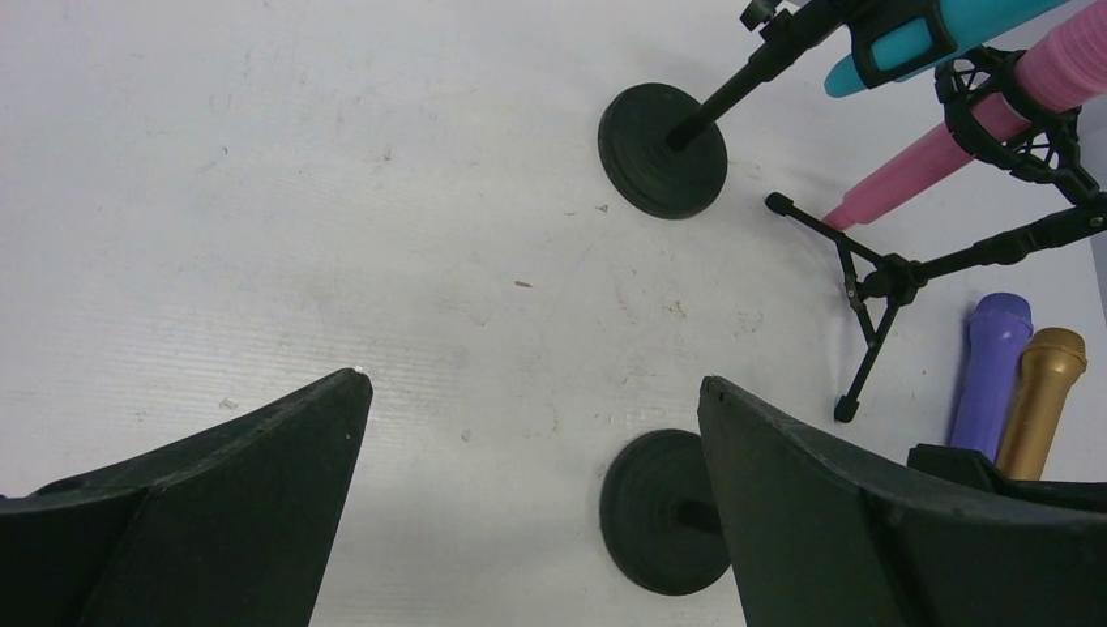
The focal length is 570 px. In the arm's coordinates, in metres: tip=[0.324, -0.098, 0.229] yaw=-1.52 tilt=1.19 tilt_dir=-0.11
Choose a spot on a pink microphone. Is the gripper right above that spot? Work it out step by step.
Pink microphone: at (1063, 65)
Going straight down, the gripper lands at: (407, 435)
Gap right in the picture: about 0.300 m
Gap up in the picture: about 0.193 m
Picture right, in the arm's axes = (cos(yaw), sin(yaw)) = (cos(-1.52), sin(-1.52)) = (0.051, -0.999)
Picture up, in the arm's axes = (-sin(yaw), cos(yaw)) = (0.999, 0.051)
Move = gap right * picture right + gap up * picture up = 0.300 * (0.051, -0.999) + 0.193 * (0.999, 0.051) = (0.208, -0.290) m
Target = tip + move = (0.324, -0.098) + (0.208, -0.290) = (0.532, -0.388) m
Length of the move = sqrt(0.208^2 + (-0.290)^2) = 0.357 m
Lined up (within 0.02 m)? 0.357 >= 0.02, so no
